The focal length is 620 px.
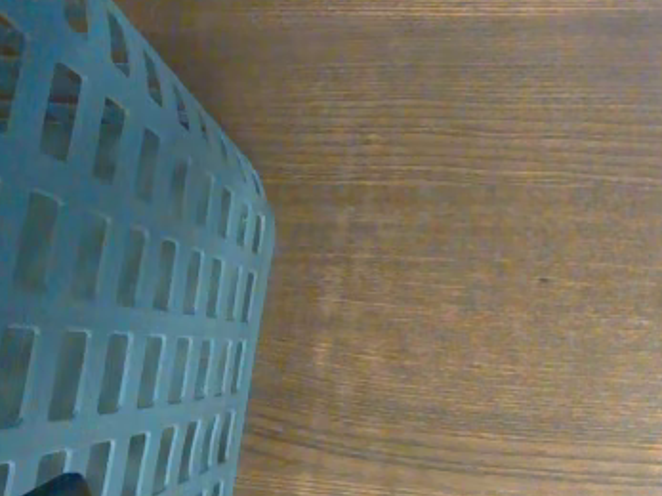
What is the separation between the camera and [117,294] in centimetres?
22.2

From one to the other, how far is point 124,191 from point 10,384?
0.076 meters

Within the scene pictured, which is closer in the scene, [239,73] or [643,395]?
[643,395]

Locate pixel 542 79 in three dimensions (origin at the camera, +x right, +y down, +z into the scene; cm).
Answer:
(12.6, -10.0, 36.0)

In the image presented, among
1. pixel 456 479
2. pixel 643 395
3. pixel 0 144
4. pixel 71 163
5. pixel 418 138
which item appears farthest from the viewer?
pixel 418 138

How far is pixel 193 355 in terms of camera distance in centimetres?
29.2

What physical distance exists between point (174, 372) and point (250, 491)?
0.439 feet

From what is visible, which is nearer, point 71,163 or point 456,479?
point 71,163

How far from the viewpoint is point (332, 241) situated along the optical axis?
0.383 metres

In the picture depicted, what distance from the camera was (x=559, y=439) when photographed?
0.318 metres

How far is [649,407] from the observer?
1.006ft

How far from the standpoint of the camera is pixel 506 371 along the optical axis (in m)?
0.334

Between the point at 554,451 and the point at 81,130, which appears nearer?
the point at 81,130

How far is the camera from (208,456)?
32.3 cm

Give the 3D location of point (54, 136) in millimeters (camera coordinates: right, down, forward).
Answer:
(-77, -31, 187)

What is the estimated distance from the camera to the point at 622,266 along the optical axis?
0.325m

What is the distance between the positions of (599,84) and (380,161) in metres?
0.136

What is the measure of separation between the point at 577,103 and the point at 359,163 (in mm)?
134

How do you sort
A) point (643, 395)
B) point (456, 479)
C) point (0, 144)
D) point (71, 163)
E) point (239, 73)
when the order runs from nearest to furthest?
point (0, 144) < point (71, 163) < point (643, 395) < point (456, 479) < point (239, 73)

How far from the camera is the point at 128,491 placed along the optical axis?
0.239 m

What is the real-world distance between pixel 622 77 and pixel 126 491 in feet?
1.078

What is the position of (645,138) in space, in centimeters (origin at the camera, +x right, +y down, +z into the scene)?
(17.8, -6.2, 33.5)

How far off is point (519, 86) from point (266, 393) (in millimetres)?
239
